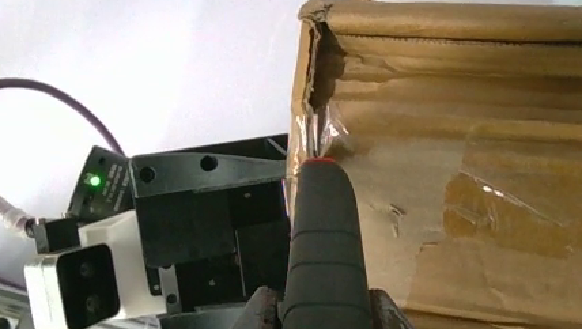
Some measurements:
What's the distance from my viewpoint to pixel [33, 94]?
84.5 cm
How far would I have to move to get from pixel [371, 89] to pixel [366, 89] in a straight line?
0.2 cm
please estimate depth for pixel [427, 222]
20.3 cm
